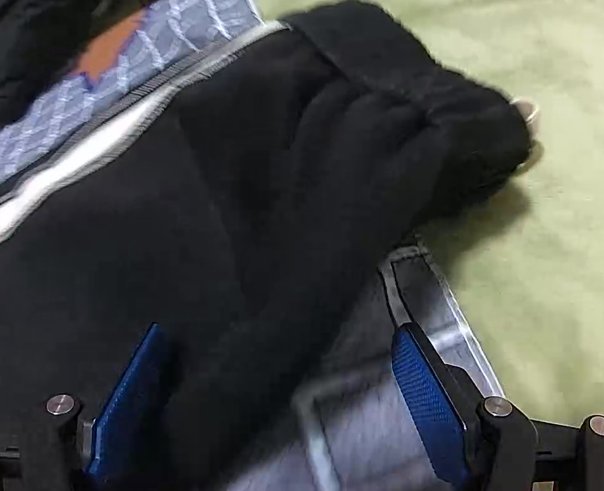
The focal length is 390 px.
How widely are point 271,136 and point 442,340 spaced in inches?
3.99

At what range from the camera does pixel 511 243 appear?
140 millimetres

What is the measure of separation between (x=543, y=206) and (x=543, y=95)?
0.312 feet

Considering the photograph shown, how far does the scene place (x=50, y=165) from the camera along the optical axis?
22.7cm

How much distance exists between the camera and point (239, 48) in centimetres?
18.2

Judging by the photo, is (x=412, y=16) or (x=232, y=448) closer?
(x=232, y=448)

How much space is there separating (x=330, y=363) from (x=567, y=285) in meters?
0.095

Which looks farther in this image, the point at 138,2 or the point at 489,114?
the point at 138,2

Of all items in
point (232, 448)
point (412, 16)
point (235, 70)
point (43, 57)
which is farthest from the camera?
point (43, 57)

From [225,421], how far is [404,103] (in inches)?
4.93

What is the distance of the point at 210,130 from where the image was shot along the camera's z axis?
16.6 cm

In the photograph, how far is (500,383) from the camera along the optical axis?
4.36 inches

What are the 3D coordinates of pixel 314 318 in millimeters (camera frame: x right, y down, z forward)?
(4, 22, 118)

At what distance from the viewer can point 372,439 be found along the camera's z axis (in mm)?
109

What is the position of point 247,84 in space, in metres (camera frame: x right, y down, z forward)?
(-0.023, -0.071, 0.161)

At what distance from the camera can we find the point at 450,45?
244mm

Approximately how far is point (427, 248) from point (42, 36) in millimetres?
494

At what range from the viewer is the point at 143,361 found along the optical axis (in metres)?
0.100

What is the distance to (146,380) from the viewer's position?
0.322 ft

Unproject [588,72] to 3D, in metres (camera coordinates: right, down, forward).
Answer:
(0.202, -0.115, 0.197)

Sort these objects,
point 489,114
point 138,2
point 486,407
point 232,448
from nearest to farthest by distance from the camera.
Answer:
point 486,407
point 232,448
point 489,114
point 138,2

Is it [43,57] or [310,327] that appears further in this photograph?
[43,57]

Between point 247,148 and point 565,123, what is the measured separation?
0.174 m
